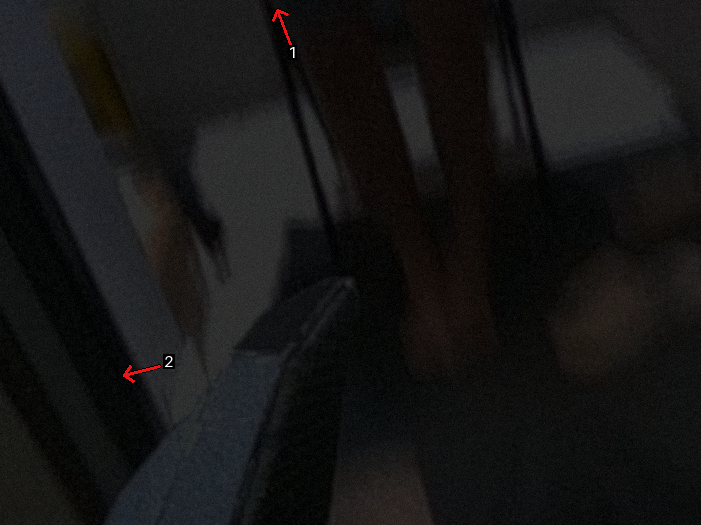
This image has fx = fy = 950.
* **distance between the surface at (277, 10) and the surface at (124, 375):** 530 mm
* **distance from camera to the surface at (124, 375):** 1164 mm
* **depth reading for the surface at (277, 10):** 1316 mm
